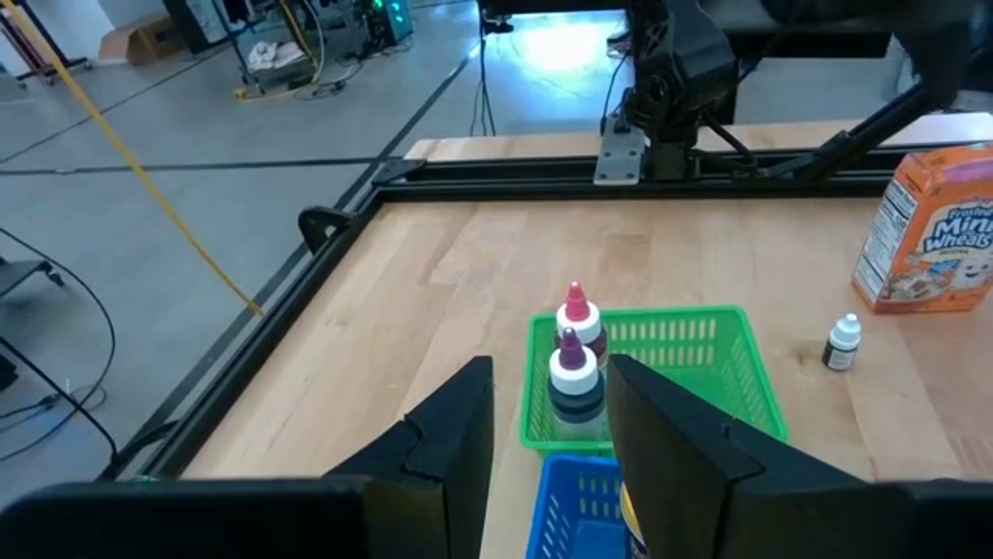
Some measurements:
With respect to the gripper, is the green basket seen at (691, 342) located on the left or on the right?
Right
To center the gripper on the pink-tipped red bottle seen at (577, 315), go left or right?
Right
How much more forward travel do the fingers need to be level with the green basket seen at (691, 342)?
Approx. 23.5 centimeters
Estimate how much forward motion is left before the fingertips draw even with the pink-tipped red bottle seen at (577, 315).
Approx. 17.9 centimeters
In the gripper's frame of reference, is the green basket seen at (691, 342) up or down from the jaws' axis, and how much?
11.0 centimeters down
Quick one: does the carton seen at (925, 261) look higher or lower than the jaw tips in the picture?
Higher
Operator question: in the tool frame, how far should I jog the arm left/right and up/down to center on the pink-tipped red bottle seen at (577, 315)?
3.5 centimeters right and 6.4 centimeters down
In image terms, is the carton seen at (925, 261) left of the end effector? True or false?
False
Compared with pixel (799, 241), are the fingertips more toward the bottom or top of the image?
Bottom
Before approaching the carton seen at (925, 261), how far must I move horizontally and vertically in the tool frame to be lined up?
29.3 centimeters right and 5.1 centimeters down
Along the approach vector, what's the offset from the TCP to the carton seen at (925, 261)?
Approx. 24.5 centimeters
